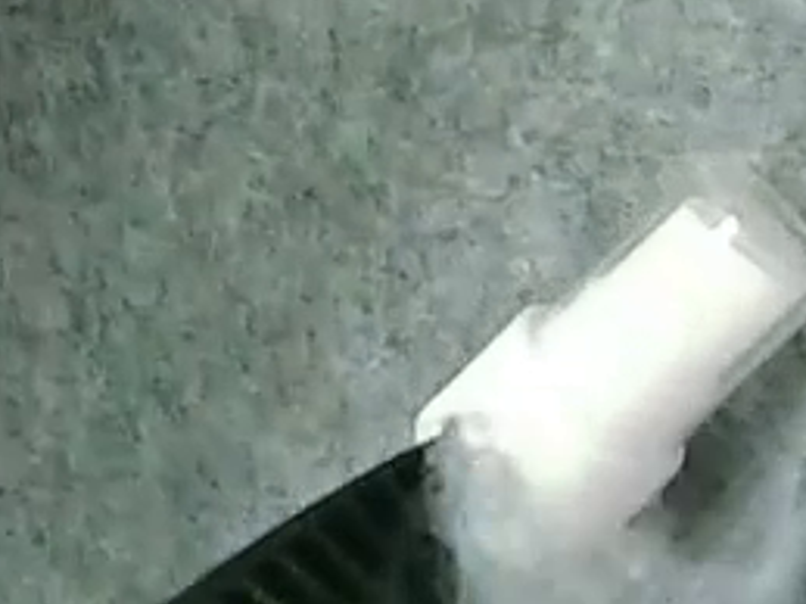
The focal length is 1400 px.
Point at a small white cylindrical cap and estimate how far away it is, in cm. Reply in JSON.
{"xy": [636, 359], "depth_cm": 13.2}
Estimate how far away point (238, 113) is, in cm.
16.9
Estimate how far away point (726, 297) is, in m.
0.130
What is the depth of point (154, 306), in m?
0.180
